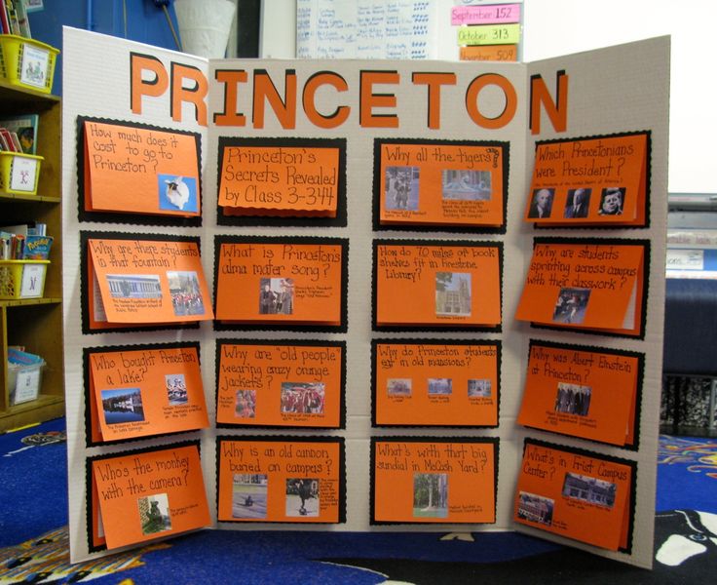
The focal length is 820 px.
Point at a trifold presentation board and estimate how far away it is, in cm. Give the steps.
Pixel: (364, 296)
Edges: (67, 292), (661, 301)
Apparent size = √((661 − 67)² + (301 − 292)²) = 594 px
Real size ≈ 107.1 cm
Depth = focal length × real size ÷ apparent size = 820 × 107.1 ÷ 594 = 147.8 cm
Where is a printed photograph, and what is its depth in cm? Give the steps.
Pixel: (589, 489)
Edges: (563, 483), (614, 496)
Apparent size = √((614 − 563)² + (496 − 483)²) = 53 px
Real size ≈ 9.2 cm
Depth = focal length × real size ÷ apparent size = 820 × 9.2 ÷ 53 = 142.3 cm
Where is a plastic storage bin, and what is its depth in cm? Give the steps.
Pixel: (23, 382)
Edges: (14, 405), (33, 364)
Apparent size = √((33 − 14)² + (405 − 364)²) = 45 px
Real size ≈ 13.2 cm
Depth = focal length × real size ÷ apparent size = 820 × 13.2 ÷ 45 = 240.5 cm
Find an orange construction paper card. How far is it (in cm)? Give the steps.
Pixel: (440, 182)
Edges: (374, 180), (507, 184)
Apparent size = √((507 − 374)² + (184 − 180)²) = 133 px
Real size ≈ 23.9 cm
Depth = focal length × real size ÷ apparent size = 820 × 23.9 ÷ 133 = 147.4 cm
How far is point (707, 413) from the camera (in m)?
2.25
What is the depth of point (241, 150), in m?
1.47
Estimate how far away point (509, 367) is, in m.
1.50
